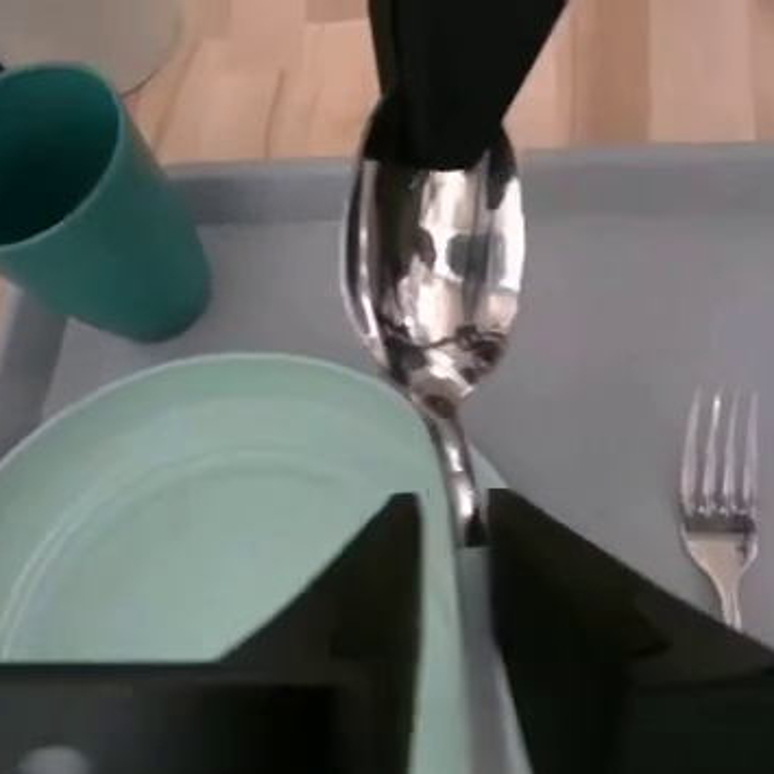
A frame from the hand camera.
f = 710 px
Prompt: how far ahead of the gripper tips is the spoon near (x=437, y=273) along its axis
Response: 0.009 m

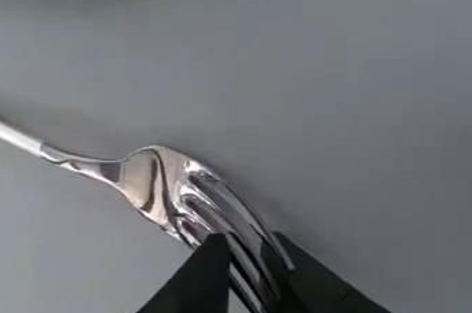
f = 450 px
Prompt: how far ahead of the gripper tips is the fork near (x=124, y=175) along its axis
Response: 0.022 m

